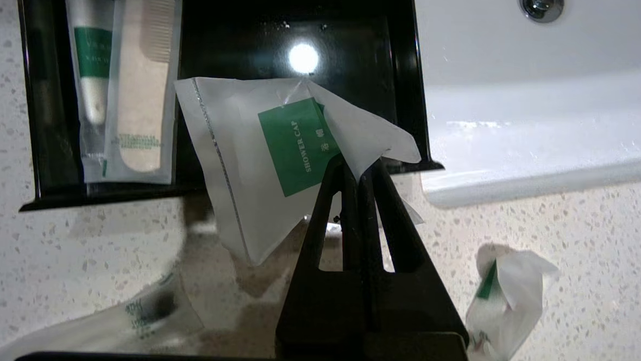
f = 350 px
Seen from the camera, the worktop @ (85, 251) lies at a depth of 216 mm.
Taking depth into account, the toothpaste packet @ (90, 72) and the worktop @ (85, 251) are 108 mm apart.
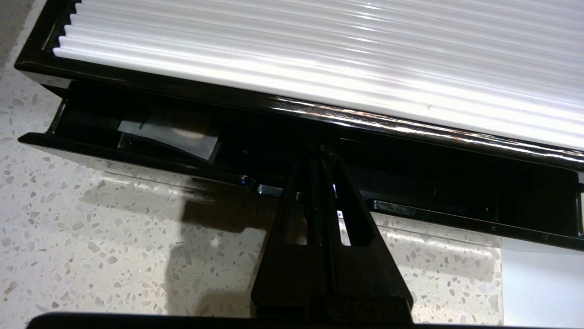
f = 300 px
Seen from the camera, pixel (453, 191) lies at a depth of 147 mm.
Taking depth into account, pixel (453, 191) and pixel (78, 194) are 195 mm apart.
